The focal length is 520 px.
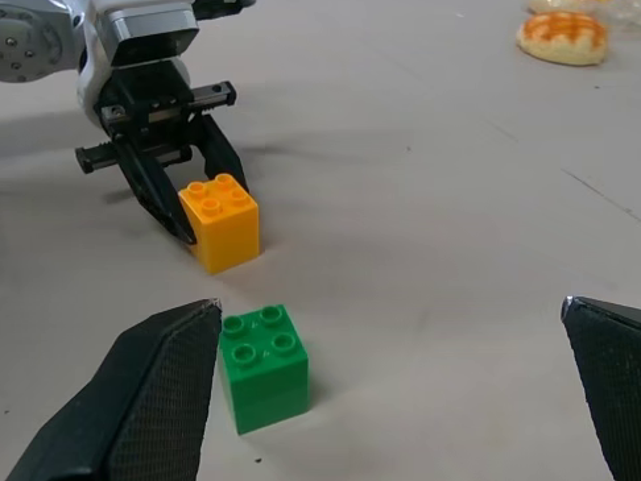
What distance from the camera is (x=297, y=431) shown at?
204 mm

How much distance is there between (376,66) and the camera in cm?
50.2

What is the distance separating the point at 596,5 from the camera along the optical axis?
639 mm

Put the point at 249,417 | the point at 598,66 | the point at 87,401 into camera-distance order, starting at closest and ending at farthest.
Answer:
the point at 87,401
the point at 249,417
the point at 598,66

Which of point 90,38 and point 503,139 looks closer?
point 90,38

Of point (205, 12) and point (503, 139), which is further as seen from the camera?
point (503, 139)

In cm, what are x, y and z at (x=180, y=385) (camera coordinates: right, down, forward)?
(-2.1, 2.2, 7.8)

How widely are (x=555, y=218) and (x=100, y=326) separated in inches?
10.48

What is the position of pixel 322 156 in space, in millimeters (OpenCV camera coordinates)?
(2, -58, 365)

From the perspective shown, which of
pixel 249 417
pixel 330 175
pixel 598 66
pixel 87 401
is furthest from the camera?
pixel 598 66

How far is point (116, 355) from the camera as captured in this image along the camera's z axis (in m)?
0.07

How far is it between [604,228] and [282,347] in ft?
0.76

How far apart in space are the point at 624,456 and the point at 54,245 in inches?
11.04

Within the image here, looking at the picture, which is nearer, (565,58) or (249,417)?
(249,417)

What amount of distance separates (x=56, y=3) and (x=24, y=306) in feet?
0.55

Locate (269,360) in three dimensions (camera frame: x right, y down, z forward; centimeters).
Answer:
(-1.8, 4.3, 19.0)

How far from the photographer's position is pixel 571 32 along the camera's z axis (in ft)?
1.80

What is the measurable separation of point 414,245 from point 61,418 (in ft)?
0.81

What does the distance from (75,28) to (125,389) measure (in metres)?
0.30

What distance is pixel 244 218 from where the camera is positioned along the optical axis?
26.2 centimetres

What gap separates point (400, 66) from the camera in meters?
0.51

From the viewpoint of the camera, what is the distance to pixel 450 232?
30.5 centimetres

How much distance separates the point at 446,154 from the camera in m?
0.38
